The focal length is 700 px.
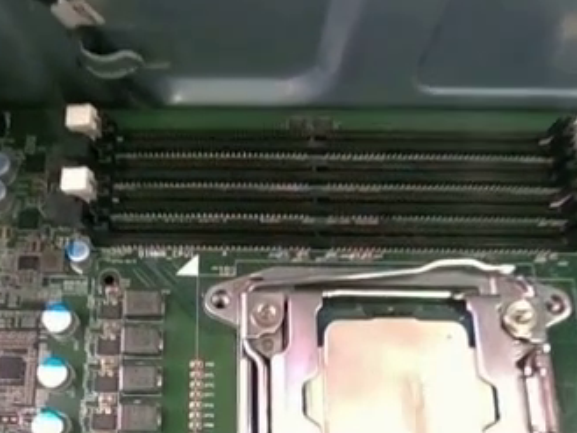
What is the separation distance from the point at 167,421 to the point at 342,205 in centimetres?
8.0

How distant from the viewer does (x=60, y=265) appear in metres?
0.195

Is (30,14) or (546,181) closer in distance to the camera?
(30,14)

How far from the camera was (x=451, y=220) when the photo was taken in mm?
212

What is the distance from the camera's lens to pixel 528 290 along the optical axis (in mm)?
203

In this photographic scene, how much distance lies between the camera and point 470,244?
0.209 m

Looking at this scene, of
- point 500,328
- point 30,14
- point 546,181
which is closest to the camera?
point 30,14

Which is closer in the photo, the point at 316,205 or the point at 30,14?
the point at 30,14

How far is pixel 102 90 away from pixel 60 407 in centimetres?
9.6

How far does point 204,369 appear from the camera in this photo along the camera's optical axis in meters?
0.189

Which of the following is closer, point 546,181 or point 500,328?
point 500,328

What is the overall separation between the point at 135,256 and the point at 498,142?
4.51 inches

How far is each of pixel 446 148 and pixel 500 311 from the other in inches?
2.05

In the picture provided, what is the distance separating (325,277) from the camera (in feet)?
0.656

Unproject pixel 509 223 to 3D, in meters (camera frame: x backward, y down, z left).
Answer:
(-0.213, 0.002, -0.063)

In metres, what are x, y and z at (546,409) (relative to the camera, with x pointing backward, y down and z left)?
(-0.191, 0.051, -0.067)

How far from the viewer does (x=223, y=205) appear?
0.676 ft

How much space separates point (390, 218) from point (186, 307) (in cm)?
6.5

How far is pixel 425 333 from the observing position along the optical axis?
0.192 meters

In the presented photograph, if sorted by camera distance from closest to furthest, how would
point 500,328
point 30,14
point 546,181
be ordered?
1. point 30,14
2. point 500,328
3. point 546,181

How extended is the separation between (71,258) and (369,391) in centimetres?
8.8

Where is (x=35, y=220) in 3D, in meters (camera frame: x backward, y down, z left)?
(-0.199, 0.001, 0.075)

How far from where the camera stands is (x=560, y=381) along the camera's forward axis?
20.0cm
